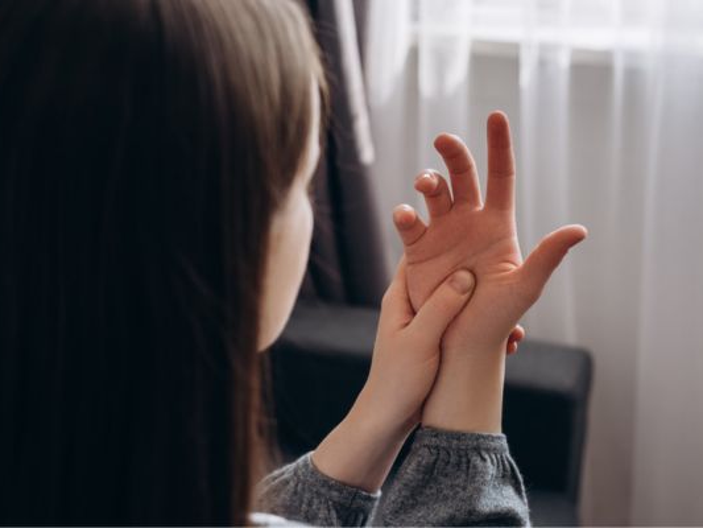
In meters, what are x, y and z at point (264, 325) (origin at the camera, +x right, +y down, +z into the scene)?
(-0.06, 0.04, 0.70)

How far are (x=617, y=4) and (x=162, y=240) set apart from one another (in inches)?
46.5

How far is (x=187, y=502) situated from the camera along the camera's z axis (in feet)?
1.97

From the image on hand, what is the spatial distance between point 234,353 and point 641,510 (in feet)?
4.23

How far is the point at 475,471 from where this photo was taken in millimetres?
817

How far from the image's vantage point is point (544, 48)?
1618mm

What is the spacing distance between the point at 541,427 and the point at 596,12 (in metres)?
0.66

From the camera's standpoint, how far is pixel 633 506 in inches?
67.4

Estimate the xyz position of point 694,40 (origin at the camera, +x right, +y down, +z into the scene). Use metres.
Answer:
(0.52, -0.34, 1.51)

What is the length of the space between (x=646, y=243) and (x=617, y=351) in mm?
226

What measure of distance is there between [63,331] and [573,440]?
3.34ft

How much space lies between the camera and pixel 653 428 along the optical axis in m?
1.66

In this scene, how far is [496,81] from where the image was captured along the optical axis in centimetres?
172

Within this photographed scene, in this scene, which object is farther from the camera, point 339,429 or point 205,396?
point 339,429

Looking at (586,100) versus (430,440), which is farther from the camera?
(586,100)

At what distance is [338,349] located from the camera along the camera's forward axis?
153cm

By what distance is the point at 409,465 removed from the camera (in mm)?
844

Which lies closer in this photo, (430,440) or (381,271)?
(430,440)

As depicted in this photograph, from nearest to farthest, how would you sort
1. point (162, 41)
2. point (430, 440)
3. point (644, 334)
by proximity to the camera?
1. point (162, 41)
2. point (430, 440)
3. point (644, 334)

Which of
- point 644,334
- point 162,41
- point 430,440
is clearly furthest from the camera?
point 644,334

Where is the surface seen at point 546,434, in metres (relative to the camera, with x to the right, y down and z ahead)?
(0.28, 0.25, 1.44)

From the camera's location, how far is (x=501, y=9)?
66.2 inches

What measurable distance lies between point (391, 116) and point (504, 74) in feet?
0.70
